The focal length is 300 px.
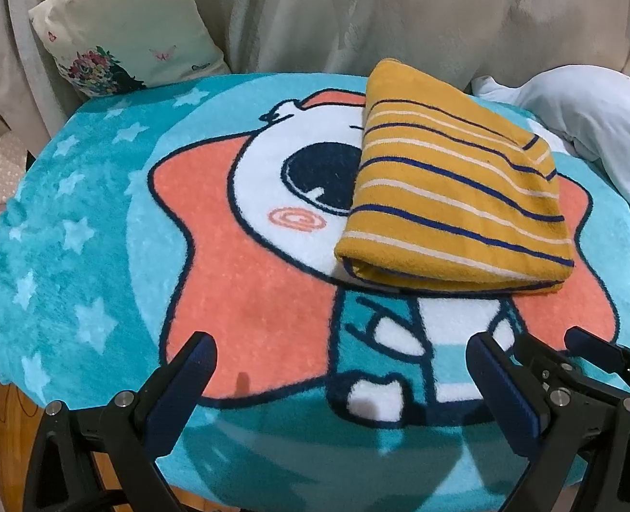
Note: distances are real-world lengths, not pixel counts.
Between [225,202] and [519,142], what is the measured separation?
302mm

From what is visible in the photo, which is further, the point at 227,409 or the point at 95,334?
the point at 95,334

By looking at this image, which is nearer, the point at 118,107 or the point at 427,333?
the point at 427,333

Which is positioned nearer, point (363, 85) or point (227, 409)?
point (227, 409)

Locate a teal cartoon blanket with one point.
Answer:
[78,222]

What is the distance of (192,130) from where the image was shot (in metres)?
0.329

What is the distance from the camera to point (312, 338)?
0.677 ft

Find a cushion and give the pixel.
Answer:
[126,38]

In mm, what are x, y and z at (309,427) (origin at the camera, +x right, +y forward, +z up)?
(-6, 174, -114)

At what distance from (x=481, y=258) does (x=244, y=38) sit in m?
0.477

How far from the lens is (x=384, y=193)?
198 millimetres

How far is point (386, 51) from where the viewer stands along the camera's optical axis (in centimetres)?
37.5

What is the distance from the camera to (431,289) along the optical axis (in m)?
0.210

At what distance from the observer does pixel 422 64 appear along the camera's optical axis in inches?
15.02

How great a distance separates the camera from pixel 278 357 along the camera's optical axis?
19.9 centimetres

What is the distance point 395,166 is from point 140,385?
258 millimetres

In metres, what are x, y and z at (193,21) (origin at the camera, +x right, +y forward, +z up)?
(-0.182, 0.293, 0.322)

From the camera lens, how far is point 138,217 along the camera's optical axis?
0.872ft

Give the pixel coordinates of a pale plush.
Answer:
[623,144]

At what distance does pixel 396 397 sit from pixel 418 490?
7.3 cm
